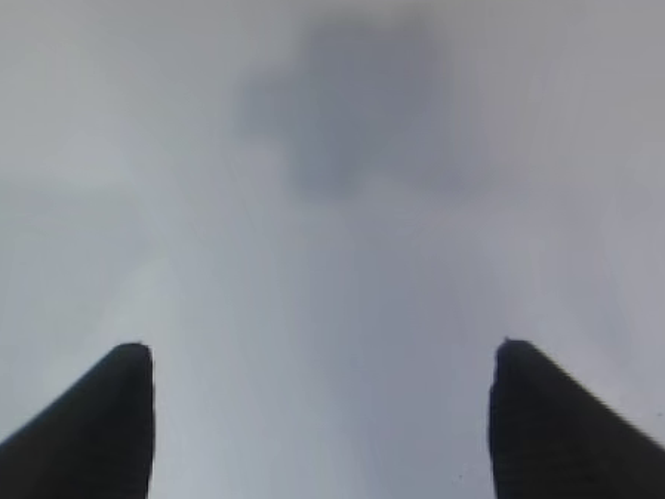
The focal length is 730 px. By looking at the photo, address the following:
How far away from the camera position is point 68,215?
227mm

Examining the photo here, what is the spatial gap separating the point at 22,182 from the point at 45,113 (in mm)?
23

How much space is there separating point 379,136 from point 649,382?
0.123m

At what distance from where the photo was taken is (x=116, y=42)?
0.747 feet

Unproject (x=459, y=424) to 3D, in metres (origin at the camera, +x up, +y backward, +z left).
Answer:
(-0.057, -0.245, -0.042)

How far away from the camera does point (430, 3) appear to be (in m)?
0.241

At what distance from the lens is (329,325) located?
23.9 centimetres

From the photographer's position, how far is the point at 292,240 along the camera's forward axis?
0.236 m

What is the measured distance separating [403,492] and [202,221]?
10.9cm

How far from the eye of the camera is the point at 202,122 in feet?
0.760

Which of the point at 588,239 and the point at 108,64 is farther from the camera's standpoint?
the point at 588,239

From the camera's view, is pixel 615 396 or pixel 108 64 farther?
pixel 615 396

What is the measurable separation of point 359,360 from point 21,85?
0.454 feet

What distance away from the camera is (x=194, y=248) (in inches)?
9.15

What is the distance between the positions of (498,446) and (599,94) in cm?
16.9

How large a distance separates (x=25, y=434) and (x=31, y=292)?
0.485 feet

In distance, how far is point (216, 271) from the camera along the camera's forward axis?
233 mm

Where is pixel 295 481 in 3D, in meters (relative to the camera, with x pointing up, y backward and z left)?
(-0.074, -0.238, 0.012)

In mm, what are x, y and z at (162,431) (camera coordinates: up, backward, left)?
(-57, -232, 54)

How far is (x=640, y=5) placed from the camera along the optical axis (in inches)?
9.87
